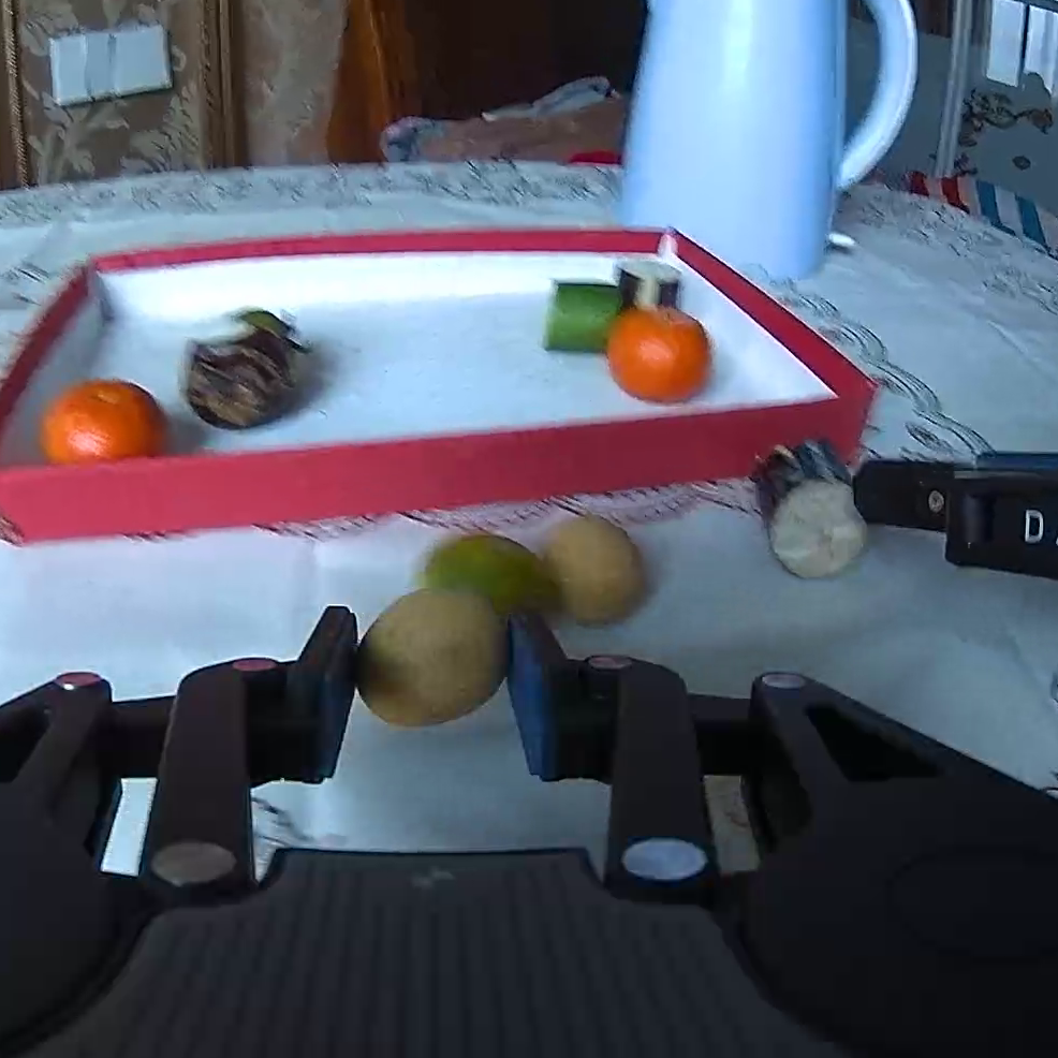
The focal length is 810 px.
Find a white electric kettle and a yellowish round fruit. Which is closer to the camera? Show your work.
White electric kettle: pixel (739, 158), depth ≈ 46.0 cm
Yellowish round fruit: pixel (429, 661), depth ≈ 13.9 cm
Comparison: 13.9 < 46.0
Answer: yellowish round fruit
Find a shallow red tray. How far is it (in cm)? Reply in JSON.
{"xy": [441, 405], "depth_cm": 32.4}
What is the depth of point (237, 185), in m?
0.65
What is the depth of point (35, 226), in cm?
54.7
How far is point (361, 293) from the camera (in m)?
0.41
